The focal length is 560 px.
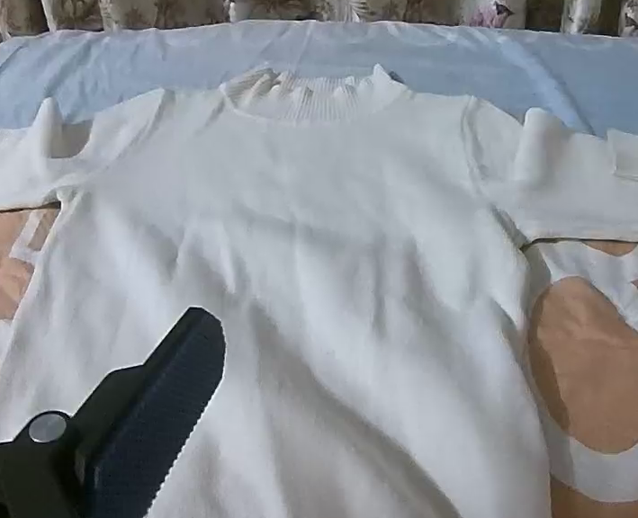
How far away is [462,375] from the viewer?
0.313 m

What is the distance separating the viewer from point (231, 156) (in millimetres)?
488

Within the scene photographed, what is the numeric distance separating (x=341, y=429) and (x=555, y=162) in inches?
11.23

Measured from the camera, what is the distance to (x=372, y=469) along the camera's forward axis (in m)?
0.288

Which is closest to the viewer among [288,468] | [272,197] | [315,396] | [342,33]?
[288,468]

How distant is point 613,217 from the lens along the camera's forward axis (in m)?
0.391

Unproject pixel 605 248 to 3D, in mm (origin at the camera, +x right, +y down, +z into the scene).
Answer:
(212, -3, 377)

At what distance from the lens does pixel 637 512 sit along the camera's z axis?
0.247 m

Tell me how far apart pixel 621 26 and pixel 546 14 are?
12.5 centimetres

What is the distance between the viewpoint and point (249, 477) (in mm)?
292

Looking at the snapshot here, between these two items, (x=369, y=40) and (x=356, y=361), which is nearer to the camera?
(x=356, y=361)

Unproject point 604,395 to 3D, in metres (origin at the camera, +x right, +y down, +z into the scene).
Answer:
(0.167, 0.090, 0.300)

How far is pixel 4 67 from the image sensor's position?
661 mm

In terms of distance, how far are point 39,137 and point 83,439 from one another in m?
0.507

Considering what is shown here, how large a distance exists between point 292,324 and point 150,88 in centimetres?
37.4

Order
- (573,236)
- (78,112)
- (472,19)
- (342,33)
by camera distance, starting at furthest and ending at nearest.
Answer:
(472,19), (342,33), (78,112), (573,236)

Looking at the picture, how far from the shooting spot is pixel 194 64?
24.43 inches

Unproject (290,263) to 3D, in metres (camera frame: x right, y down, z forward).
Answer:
(-0.021, 0.003, 0.398)

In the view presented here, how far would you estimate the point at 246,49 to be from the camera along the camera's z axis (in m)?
0.630

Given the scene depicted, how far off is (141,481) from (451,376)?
25.3cm

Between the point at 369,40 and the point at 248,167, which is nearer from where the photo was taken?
the point at 248,167

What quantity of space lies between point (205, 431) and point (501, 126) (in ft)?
1.180

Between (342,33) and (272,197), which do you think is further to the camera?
(342,33)
